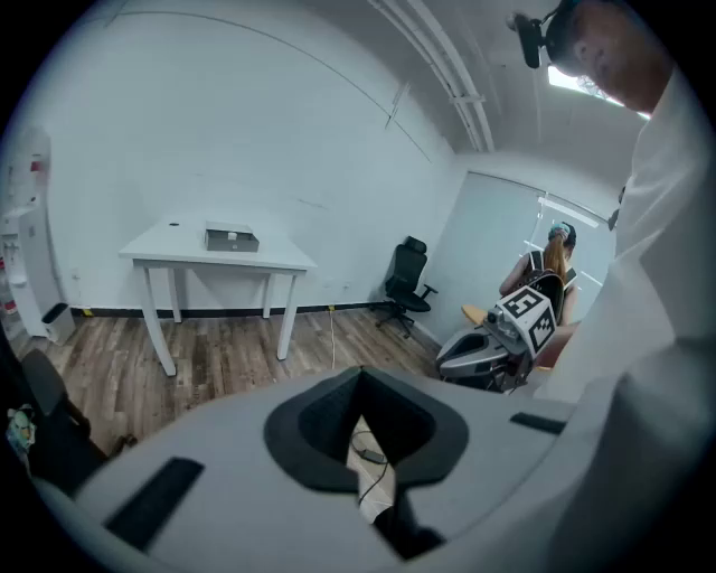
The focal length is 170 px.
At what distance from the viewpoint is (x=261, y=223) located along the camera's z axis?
1050mm

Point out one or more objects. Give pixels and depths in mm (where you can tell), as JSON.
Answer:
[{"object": "white bench", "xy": [168, 254]}, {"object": "box", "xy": [232, 240], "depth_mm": 606}]

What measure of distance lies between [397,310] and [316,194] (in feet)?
5.781

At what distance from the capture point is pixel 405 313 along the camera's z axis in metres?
2.514

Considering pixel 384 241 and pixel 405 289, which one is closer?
pixel 384 241

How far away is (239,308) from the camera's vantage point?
1.236 meters

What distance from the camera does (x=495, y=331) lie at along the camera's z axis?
0.231 meters

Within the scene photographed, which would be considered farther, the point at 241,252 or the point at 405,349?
the point at 405,349

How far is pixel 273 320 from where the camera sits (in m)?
1.409

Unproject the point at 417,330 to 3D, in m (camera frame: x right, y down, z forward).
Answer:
(0.839, 0.640, 2.270)

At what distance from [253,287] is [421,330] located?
7.091ft

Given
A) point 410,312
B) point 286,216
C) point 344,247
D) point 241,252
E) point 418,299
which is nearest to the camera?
point 241,252

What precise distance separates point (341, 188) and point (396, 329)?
5.608ft

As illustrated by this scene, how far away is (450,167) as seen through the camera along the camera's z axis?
6.321 ft

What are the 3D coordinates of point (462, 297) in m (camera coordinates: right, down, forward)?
(1.305, 0.146, 1.921)

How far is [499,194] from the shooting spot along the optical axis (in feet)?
4.972

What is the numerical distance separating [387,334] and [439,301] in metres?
0.861

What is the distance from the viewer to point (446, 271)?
2.083 m
